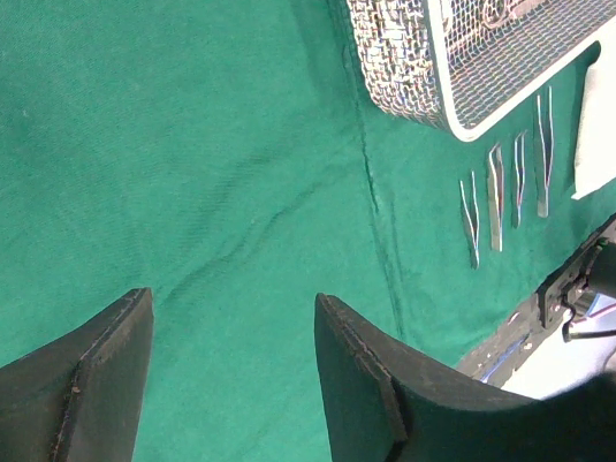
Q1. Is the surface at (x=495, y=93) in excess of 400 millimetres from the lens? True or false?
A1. False

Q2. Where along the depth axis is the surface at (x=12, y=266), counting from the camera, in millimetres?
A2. 217

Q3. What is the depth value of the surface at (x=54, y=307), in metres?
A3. 0.24

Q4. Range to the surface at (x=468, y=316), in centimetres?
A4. 51

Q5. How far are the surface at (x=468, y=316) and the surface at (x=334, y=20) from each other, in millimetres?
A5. 331

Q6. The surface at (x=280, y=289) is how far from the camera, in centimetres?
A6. 34

